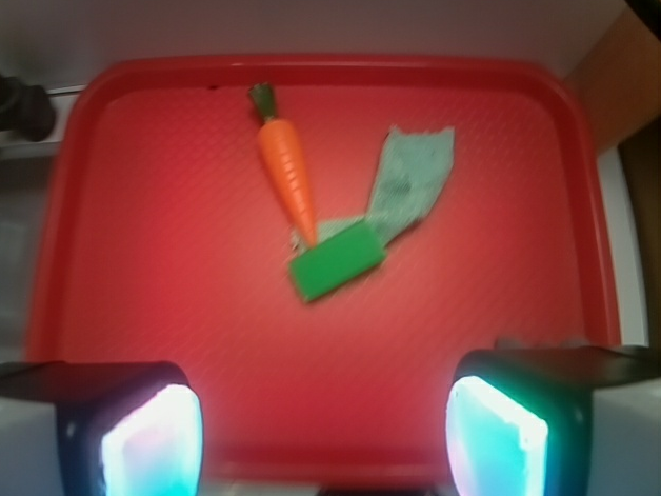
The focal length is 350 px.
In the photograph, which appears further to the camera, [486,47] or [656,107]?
[486,47]

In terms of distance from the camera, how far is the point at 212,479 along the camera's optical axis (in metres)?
0.211

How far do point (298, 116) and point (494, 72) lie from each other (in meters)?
0.160

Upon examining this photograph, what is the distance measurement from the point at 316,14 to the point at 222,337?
0.240m

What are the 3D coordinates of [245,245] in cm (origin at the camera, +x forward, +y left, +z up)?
(25.0, 6.1, 0.2)

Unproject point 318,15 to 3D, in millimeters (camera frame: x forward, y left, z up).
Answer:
(246, 8, 169)

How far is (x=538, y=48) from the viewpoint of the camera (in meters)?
0.268

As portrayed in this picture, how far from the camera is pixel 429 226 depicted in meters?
0.257

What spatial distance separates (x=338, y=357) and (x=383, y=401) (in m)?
0.042

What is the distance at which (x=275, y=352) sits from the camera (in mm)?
235

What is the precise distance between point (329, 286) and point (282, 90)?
0.166 m

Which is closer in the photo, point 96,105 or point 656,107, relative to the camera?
point 656,107

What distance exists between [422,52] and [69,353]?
352 millimetres

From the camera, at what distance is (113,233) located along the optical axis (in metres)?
0.249

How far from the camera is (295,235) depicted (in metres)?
0.247

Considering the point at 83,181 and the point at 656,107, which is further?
the point at 83,181

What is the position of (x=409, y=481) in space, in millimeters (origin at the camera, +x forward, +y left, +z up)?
(213, -51, -149)

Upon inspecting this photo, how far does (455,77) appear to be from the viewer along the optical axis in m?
0.277

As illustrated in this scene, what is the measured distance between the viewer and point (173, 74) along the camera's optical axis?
0.269 m

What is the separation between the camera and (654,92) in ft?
0.693

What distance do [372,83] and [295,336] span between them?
0.206 m
